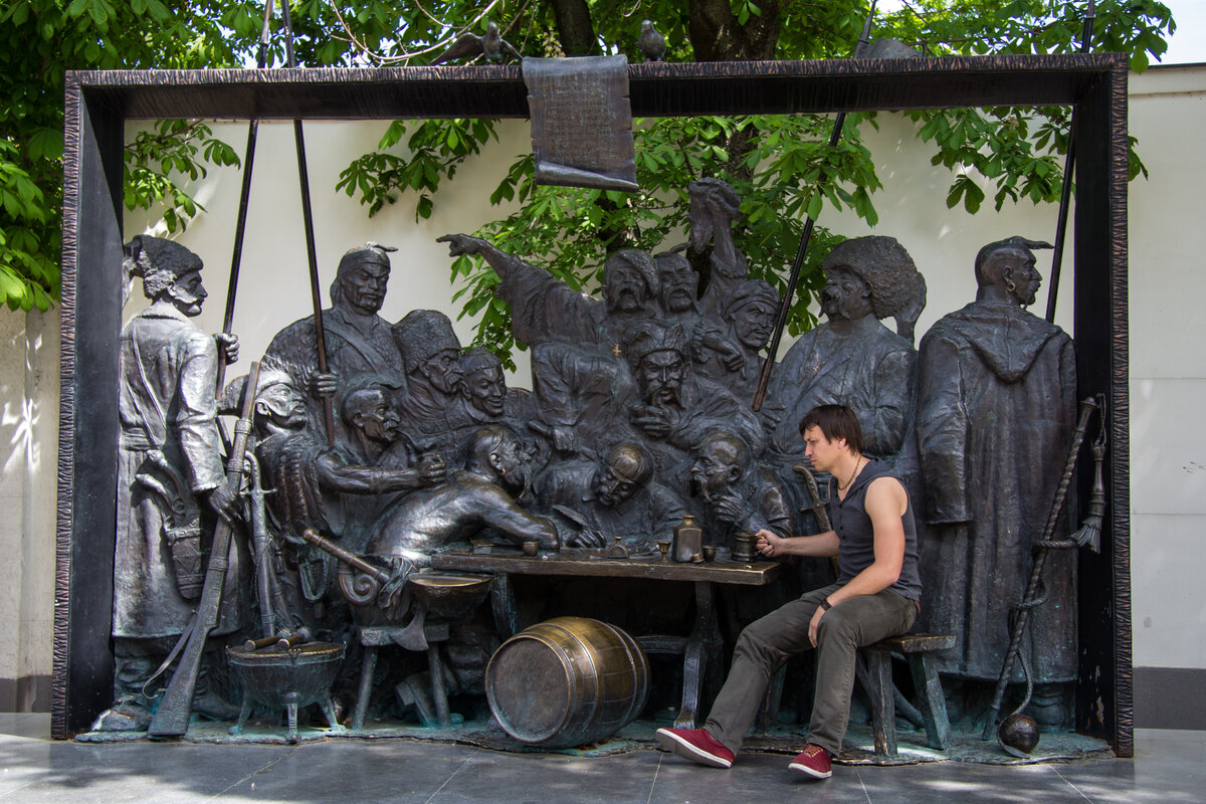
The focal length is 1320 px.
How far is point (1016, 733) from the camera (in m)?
6.062
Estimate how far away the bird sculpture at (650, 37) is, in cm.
647.3
